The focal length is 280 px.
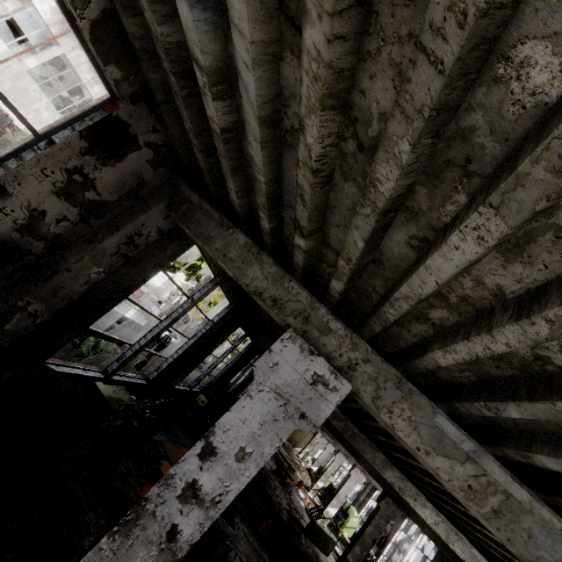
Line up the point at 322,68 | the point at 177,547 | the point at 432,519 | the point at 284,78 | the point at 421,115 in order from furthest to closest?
1. the point at 432,519
2. the point at 177,547
3. the point at 284,78
4. the point at 322,68
5. the point at 421,115

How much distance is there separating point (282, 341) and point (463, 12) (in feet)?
8.29

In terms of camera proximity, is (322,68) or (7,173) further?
(7,173)

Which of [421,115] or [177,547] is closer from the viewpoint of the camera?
[421,115]

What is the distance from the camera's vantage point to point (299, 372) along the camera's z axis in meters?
2.74

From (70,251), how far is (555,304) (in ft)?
14.2

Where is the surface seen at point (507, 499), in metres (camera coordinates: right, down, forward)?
(1.88, 1.82, 2.34)

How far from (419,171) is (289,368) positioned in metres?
2.03

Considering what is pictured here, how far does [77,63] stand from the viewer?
18.8 m

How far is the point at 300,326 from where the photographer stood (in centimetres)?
302

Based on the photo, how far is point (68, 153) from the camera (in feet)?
8.98

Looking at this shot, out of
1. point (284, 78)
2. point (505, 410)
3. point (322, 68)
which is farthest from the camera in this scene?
point (505, 410)

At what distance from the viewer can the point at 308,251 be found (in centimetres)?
285

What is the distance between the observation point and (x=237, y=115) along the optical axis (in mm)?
2355

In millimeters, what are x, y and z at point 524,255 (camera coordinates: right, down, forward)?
(1176, -121, 1356)

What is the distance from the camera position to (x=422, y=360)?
2512 mm

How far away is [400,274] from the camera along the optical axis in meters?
2.18

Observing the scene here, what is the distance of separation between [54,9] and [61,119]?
22.9 meters

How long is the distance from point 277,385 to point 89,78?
26593mm

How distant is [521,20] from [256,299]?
2.84 meters

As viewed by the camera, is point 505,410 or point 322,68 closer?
point 322,68

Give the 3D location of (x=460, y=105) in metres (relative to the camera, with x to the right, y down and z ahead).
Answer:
(0.72, -0.70, 1.13)

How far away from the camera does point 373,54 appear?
124 cm
